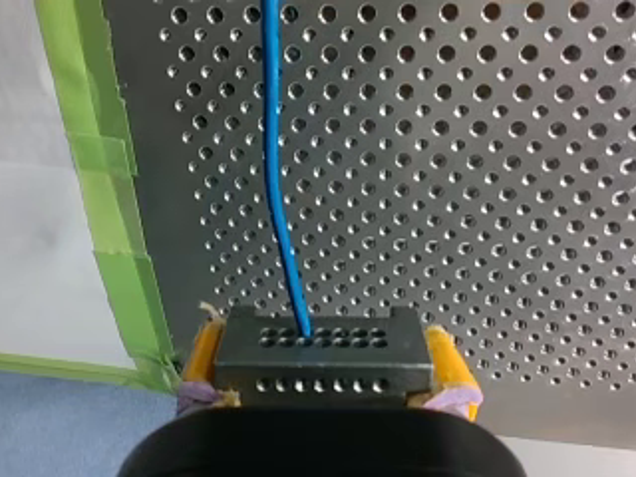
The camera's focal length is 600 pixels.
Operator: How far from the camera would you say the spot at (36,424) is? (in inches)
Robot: around 25.0 inches
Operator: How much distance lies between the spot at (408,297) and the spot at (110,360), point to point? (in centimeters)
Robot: around 26.9 centimeters
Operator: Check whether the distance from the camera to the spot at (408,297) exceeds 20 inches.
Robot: no
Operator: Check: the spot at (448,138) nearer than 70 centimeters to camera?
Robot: yes
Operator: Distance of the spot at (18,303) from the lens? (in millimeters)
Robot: around 487 millimeters
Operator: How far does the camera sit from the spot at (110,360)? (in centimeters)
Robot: around 50.9 centimeters
